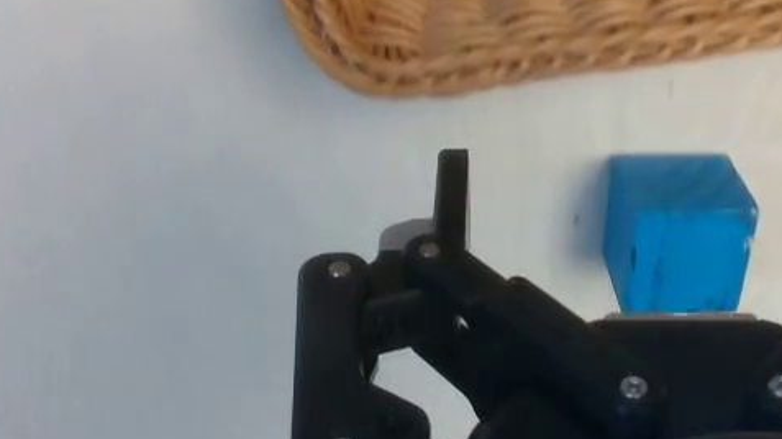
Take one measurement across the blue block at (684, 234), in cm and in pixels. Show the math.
True size ≈ 6.3 cm
Edge pixels: (605, 234), (753, 234)
Apparent size = 753 - 605 = 148 px
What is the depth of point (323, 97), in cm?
39.3
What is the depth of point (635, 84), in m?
0.400
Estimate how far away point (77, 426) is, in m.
0.481
